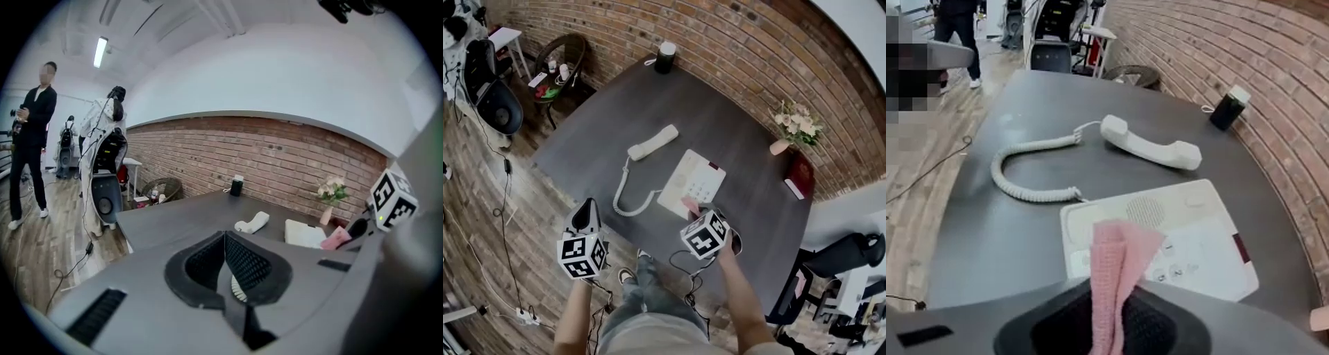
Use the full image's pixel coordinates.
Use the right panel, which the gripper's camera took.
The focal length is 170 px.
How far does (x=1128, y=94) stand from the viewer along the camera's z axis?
508 millimetres

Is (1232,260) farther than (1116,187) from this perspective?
No

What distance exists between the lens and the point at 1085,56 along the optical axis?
242.2 centimetres

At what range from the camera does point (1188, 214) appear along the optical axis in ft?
0.65

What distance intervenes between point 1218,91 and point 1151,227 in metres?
0.80

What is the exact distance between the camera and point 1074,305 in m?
0.07

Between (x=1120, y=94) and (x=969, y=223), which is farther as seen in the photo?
(x=1120, y=94)

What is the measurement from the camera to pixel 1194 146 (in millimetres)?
323

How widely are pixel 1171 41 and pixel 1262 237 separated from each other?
1265 millimetres

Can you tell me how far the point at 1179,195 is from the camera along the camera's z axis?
0.21 meters

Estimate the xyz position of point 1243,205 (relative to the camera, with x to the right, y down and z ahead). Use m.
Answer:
(0.315, 0.060, 0.334)

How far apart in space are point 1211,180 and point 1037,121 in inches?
15.37

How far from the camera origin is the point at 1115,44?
215.0 cm

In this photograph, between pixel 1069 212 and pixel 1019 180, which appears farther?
pixel 1019 180

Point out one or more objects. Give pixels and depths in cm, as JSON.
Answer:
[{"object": "pink cloth", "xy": [1111, 291], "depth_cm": 7.8}]

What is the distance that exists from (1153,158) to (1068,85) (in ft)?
1.06

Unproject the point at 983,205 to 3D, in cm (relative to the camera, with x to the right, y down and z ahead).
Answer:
(-16.2, 3.5, 19.5)

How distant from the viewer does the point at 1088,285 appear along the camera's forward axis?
83 millimetres
